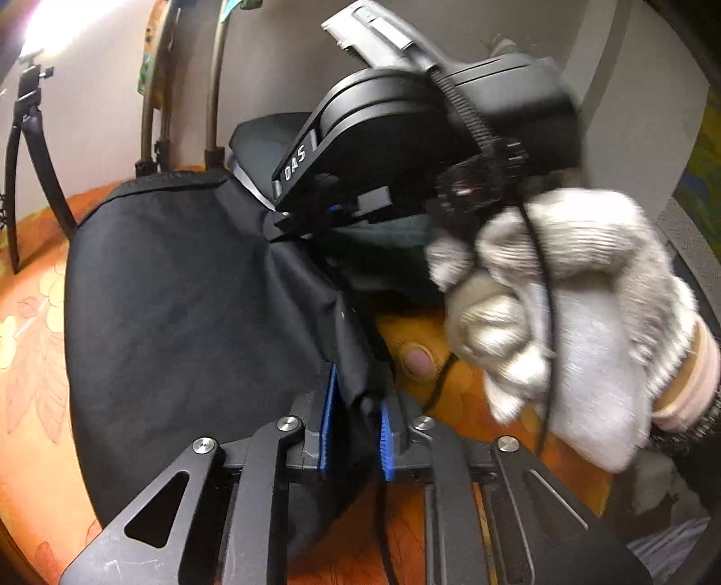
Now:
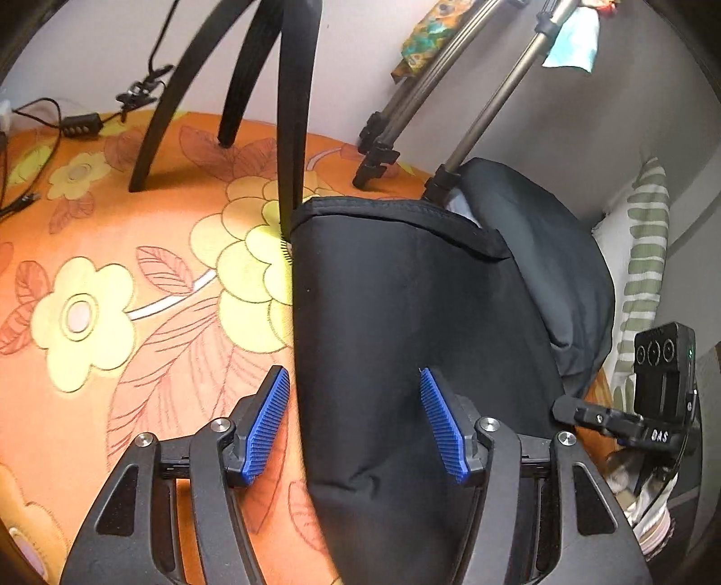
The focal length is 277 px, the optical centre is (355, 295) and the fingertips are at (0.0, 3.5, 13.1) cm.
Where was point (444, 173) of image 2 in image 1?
[208, 153]
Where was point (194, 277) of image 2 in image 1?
[38, 304]
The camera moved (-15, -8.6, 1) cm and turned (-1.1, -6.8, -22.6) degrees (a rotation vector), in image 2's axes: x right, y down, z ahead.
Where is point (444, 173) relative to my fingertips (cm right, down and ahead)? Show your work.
In image 1: (208, 153)
Lens distortion: too large to triangulate
Depth ≈ 24.7 cm
Right of the camera ≈ 8.9 cm
Down from the camera ≈ -12.2 cm
Offset = (right, down, depth) - fingertips = (8.9, -12.2, 24.7) - (0.0, 3.5, 13.1) = (8.9, -15.7, 11.6) cm
Between the fingers? no
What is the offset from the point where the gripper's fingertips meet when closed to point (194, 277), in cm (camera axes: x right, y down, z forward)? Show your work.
In image 1: (38, 304)
Lens distortion: too large to triangulate
Depth ≈ 13.5 cm
Right of the camera ≈ -8.9 cm
Down from the camera ≈ -1.0 cm
Offset = (right, down, depth) - fingertips = (-8.9, -1.0, 13.5) - (0.0, 3.5, 13.1) = (-8.9, -4.5, 0.4) cm
Between the fingers? no
